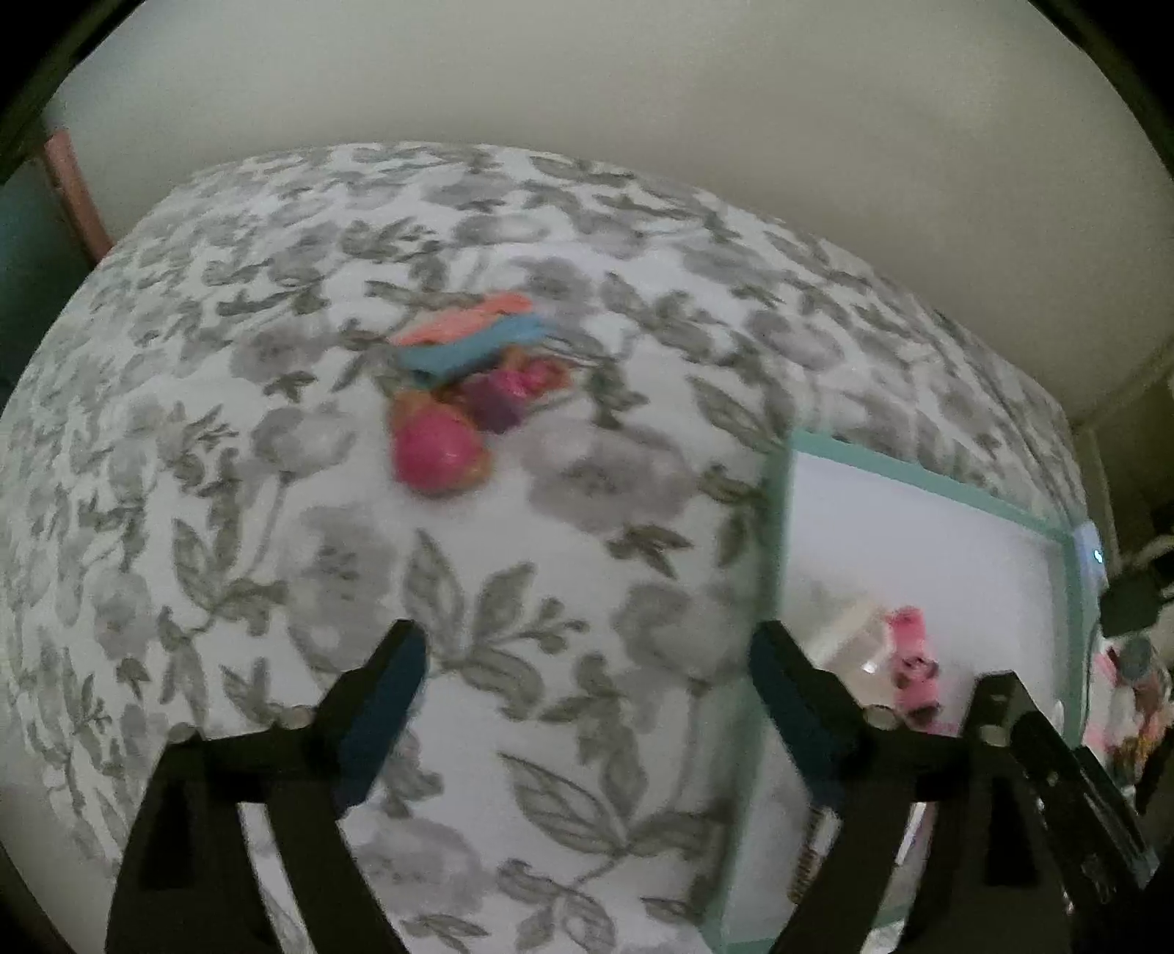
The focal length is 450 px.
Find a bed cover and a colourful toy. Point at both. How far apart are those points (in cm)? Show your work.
Bed cover: at (210, 538), depth: about 17.5 cm
Colourful toy: at (438, 452), depth: about 17.1 cm
Gap in the image plane: about 14.4 cm
Depth gap = 17.5 - 17.1 = 0.4 cm
Straight-line distance = sqrt(gap in the image plane^2 + depth gap^2) = sqrt(14.4^2 + 0.4^2) = 14.4 cm
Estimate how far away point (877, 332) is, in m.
0.270
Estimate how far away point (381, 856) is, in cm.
13.3
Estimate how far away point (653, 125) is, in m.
0.300
